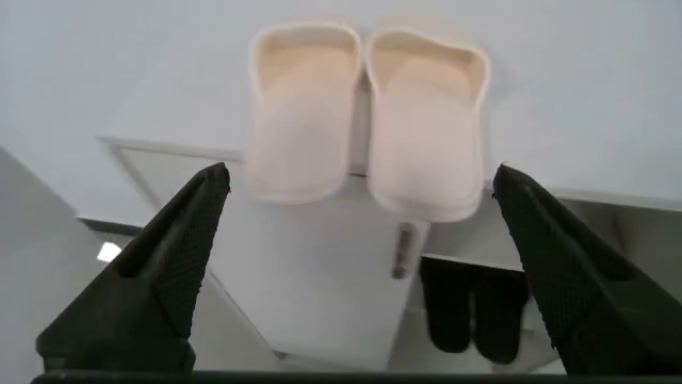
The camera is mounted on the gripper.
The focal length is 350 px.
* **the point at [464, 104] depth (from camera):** 29.8 cm
